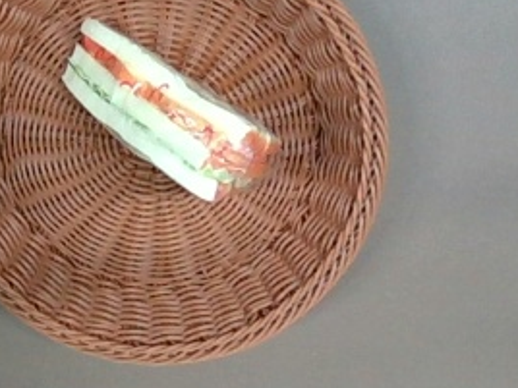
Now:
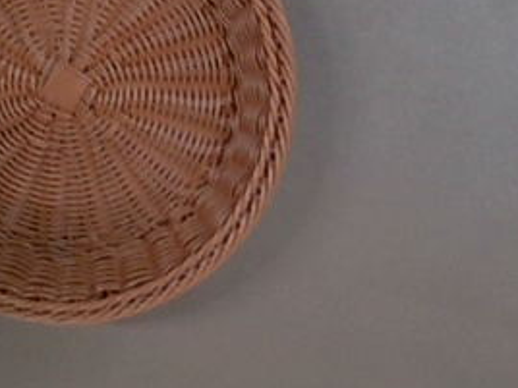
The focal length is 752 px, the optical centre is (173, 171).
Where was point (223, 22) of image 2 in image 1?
[279, 29]
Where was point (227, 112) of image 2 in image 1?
[310, 109]
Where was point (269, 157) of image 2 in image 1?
[372, 139]
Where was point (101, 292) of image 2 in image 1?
[256, 312]
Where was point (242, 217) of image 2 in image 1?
[365, 200]
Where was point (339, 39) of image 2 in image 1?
[388, 5]
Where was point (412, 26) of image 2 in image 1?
out of view
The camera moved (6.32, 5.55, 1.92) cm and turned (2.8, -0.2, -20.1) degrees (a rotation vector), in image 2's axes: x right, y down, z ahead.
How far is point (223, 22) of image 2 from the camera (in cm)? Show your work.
Same point in image 1: (279, 29)
Lens distortion: small
Corrected for the turn = (279, 29) rotated by (-2.8, 0.2, 20.1) degrees = (317, 111)
Shift in x = 317 - 223 = 94 px
Pixels from centre = 317 - 173 = 144 px
Depth = (focal length * move right - pixels from centre * move ahead) / shift = (752 * 6.32 - 144 * 1.92) / 94 = (4752.64 - 276.48) / 94 = 4476.16 / 94 = 47.6 cm
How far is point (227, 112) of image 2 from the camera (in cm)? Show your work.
Same point in image 1: (310, 109)
Lens distortion: small
Corrected for the turn = (310, 109) rotated by (-2.8, 0.2, 20.1) degrees = (319, 196)
Shift in x = 319 - 227 = 92 px
Pixels from centre = 319 - 173 = 146 px
Depth = (focal length * move right - pixels from centre * move ahead) / shift = (752 * 6.32 - 146 * 1.92) / 92 = (4752.64 - 280.32) / 92 = 4472.32 / 92 = 48.6 cm
